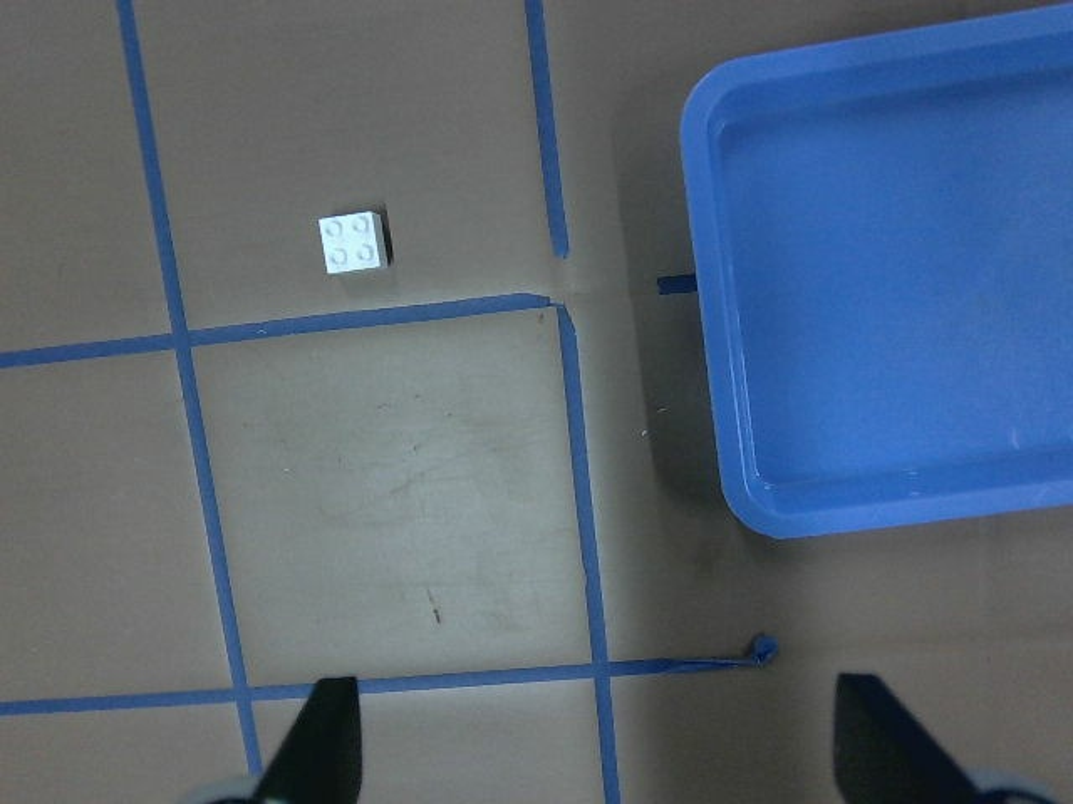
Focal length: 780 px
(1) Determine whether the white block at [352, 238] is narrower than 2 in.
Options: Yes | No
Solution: Yes
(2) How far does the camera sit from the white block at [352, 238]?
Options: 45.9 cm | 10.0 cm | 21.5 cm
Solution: 45.9 cm
